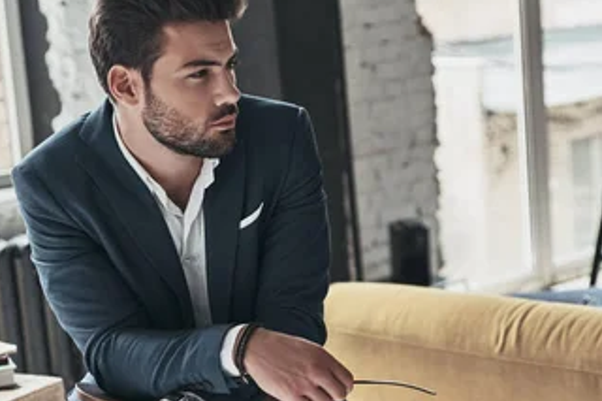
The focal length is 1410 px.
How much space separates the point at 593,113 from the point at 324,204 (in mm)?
4941

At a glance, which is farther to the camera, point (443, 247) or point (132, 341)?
point (443, 247)

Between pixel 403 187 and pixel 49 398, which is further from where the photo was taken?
pixel 403 187

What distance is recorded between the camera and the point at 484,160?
6472 millimetres

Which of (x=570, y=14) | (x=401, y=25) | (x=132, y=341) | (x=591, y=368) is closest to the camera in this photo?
(x=132, y=341)

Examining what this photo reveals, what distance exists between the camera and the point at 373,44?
549 centimetres

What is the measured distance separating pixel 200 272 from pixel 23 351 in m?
2.32

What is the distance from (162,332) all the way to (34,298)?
2.40 metres

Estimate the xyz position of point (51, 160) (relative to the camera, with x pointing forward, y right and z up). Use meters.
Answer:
(2.25, -0.40, 0.06)

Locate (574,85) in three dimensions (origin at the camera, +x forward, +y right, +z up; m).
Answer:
(6.93, 1.34, 0.56)

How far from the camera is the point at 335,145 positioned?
522cm

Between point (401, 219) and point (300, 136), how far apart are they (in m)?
3.33

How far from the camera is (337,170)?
522cm

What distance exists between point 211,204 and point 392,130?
11.2 ft

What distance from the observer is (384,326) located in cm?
295

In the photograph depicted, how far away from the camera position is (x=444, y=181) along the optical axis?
626 cm

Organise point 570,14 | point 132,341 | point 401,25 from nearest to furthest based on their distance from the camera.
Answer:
point 132,341, point 401,25, point 570,14

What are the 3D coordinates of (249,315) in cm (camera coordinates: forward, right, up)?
(229, -8, -19)

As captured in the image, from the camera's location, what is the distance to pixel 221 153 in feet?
7.20

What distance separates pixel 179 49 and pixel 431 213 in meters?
3.73

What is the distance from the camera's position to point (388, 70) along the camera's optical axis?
219 inches

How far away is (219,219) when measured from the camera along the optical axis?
7.31ft

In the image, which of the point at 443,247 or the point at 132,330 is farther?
the point at 443,247
